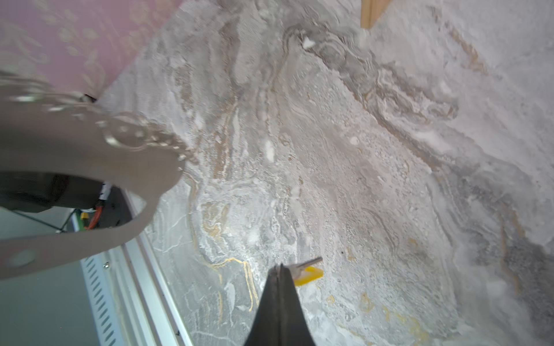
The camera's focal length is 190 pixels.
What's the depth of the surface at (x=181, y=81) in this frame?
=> 39.5 centimetres.
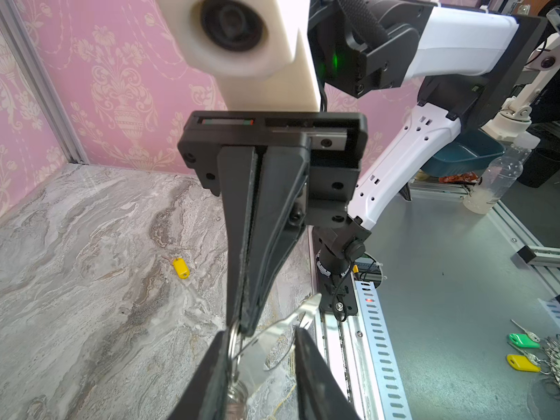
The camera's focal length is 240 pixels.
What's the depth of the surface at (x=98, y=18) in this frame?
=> 49.2 centimetres.
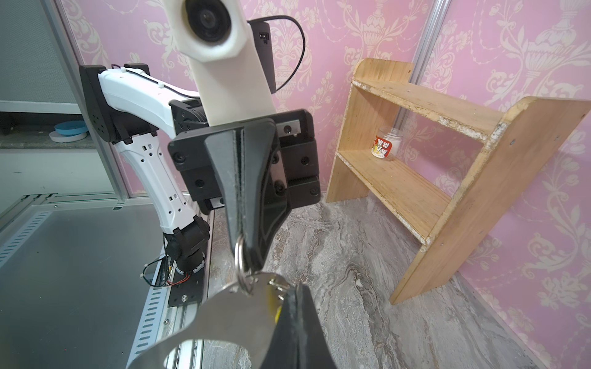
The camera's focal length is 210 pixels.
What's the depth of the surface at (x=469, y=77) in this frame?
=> 60.8 centimetres.
